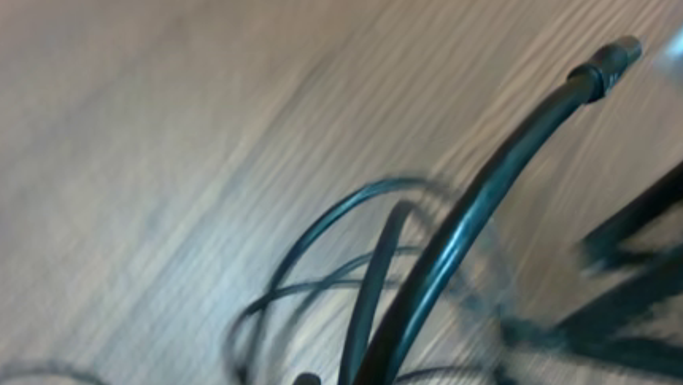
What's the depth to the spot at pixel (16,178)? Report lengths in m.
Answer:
roughly 0.325 m
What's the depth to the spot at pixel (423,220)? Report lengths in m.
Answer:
roughly 0.362 m
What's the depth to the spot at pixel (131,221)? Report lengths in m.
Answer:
roughly 0.327 m
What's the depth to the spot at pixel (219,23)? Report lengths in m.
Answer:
roughly 0.395 m
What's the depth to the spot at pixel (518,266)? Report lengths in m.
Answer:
roughly 0.362 m
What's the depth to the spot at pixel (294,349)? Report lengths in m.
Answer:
roughly 0.315 m
